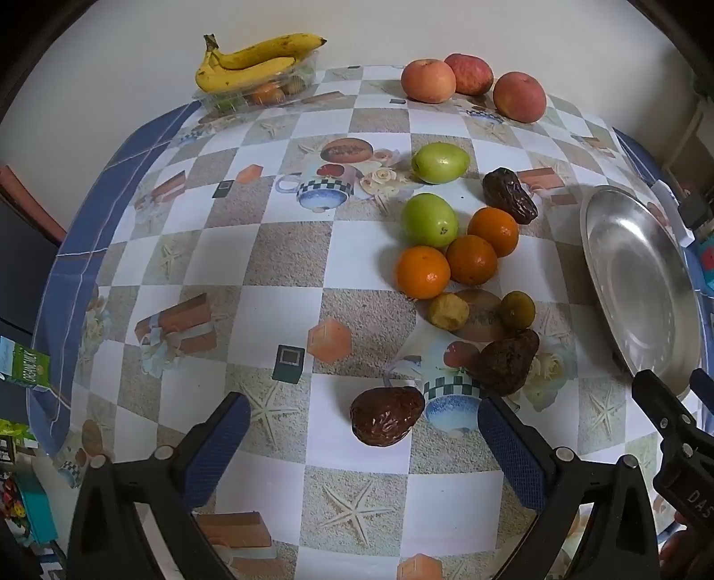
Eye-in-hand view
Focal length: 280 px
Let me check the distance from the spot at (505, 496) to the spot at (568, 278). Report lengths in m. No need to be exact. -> 0.18 m
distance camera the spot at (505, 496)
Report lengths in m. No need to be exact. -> 0.14 m
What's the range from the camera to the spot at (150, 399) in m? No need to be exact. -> 0.17 m
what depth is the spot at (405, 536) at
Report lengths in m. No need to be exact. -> 0.13 m
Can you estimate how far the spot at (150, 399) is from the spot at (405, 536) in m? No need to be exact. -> 0.22 m
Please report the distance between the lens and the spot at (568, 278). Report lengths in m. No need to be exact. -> 0.18 m
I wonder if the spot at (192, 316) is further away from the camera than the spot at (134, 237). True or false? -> false
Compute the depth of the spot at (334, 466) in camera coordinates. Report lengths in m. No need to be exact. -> 0.15 m
